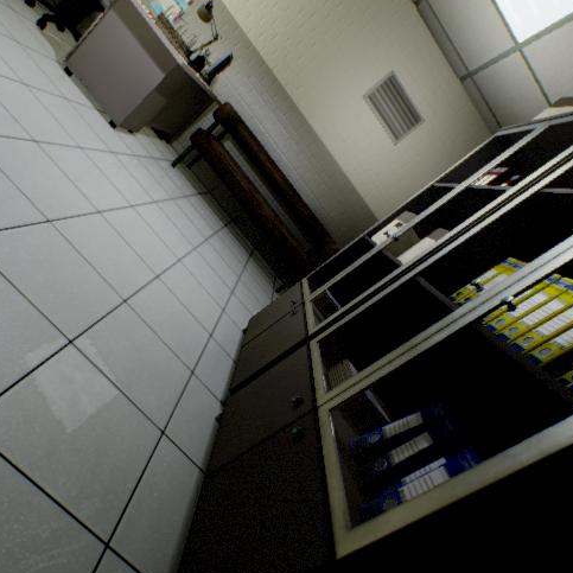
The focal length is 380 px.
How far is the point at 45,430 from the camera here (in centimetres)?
104

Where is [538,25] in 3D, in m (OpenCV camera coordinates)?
(2.05, -2.12, 3.46)

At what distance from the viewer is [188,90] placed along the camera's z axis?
4143 mm

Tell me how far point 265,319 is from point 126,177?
1.60 m

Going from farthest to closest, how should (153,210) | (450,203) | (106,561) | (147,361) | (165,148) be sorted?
1. (165,148)
2. (153,210)
3. (450,203)
4. (147,361)
5. (106,561)

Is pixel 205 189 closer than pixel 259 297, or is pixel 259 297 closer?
pixel 259 297

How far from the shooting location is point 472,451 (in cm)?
92

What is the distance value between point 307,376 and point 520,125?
2.02 metres

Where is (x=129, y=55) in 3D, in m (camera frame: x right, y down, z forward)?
(-1.36, -1.97, 3.33)

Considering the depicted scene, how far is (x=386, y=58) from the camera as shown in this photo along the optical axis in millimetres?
4993

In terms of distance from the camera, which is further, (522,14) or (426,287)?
(522,14)

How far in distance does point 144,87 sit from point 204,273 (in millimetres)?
1772

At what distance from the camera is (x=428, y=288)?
4.90ft

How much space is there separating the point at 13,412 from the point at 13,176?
1.24m

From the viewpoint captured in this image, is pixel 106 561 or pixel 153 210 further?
pixel 153 210

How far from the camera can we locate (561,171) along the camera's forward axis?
5.07 feet

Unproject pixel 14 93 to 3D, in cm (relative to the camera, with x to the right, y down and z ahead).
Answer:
(-166, -117, 228)

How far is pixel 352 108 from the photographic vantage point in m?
5.13

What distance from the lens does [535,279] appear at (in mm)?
1093

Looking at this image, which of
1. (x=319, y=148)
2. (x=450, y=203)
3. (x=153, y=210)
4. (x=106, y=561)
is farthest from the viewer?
(x=319, y=148)

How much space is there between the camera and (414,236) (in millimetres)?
2423

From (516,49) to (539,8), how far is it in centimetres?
54

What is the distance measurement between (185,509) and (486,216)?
1676 millimetres
